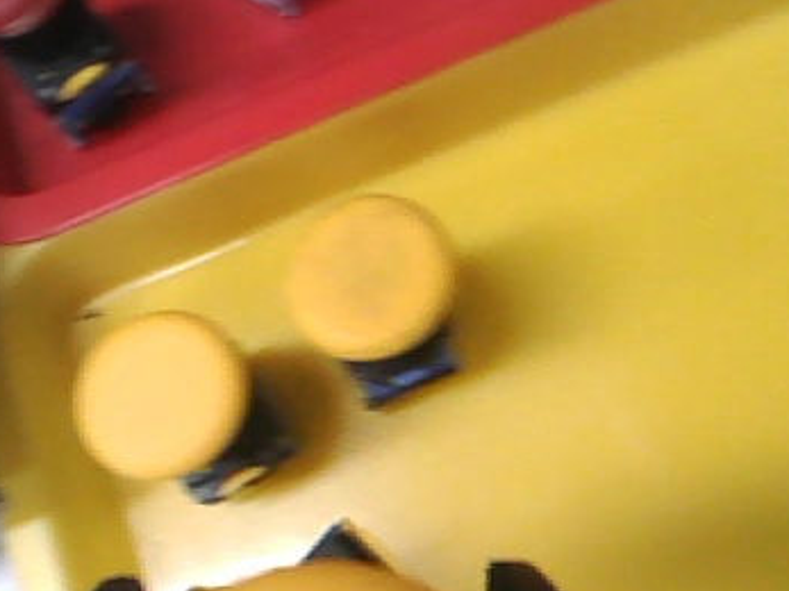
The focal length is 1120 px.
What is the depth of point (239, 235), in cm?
33.4
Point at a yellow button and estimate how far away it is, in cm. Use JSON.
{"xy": [371, 278], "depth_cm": 25.1}
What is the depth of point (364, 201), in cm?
25.5
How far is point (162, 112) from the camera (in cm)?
34.6
